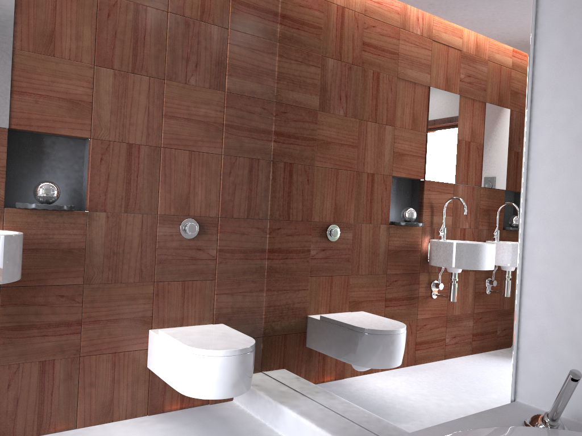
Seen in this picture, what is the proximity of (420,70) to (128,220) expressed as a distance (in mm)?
1412

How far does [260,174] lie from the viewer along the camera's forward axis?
2673 mm

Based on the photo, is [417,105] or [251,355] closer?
[417,105]

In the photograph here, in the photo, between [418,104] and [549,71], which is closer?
[549,71]

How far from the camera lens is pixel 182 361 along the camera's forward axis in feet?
6.72

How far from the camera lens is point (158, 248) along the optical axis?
2378 millimetres

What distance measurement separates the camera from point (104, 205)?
2.23m

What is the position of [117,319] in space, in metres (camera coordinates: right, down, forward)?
(-0.78, 0.46, 2.29)

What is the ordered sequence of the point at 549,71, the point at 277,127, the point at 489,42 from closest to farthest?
the point at 549,71
the point at 489,42
the point at 277,127

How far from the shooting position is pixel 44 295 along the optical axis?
83.0 inches

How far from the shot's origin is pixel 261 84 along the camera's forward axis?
266 cm

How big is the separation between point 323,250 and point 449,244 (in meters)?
0.70

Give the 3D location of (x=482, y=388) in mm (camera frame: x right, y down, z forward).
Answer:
(616, 548, 1623)

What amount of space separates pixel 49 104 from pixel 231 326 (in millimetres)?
1347

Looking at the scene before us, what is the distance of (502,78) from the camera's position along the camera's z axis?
1609mm

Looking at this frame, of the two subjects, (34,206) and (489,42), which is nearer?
(489,42)

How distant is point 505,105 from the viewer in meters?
1.60

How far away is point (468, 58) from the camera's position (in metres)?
1.72

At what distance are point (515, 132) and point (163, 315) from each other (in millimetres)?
1714

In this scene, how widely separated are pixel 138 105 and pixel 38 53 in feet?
1.46

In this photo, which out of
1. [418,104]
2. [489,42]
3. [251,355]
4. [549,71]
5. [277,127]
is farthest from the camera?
[277,127]

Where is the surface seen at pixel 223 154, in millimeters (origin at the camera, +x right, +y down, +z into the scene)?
(-340, -323, 2547)

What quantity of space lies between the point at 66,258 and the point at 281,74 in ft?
4.60
